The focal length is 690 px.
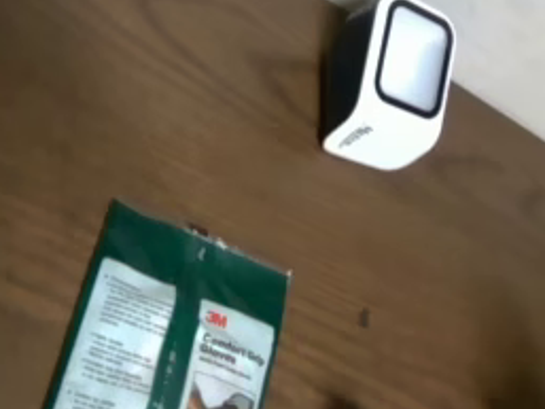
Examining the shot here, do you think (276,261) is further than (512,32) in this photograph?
No

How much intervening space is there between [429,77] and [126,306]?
298mm

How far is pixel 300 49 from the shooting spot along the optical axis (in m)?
0.580

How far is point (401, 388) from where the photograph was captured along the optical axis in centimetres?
54.1

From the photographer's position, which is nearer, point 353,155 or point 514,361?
point 353,155

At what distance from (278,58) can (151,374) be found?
0.910ft

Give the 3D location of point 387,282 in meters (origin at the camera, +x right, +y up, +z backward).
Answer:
(0.093, -0.063, -0.563)

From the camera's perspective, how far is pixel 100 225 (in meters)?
0.433

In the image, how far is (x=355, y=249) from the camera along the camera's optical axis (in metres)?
0.553

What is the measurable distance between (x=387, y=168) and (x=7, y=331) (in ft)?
1.102

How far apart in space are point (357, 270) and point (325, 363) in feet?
0.268

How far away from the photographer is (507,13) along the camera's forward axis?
0.604 m

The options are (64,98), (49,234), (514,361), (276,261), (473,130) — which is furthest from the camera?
(473,130)

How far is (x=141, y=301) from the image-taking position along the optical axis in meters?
0.428

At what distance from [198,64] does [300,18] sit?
12.5cm

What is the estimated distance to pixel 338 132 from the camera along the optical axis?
0.541 metres

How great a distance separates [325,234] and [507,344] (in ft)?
0.722

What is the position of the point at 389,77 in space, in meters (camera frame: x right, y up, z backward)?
(0.090, 0.099, -0.527)

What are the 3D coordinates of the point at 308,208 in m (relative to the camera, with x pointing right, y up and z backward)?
(0.028, -0.003, -0.536)

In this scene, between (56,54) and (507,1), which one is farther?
(507,1)

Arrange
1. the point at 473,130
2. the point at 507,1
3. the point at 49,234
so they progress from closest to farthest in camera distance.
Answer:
the point at 49,234, the point at 507,1, the point at 473,130

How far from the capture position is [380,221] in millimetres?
578

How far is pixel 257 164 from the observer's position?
0.519 m
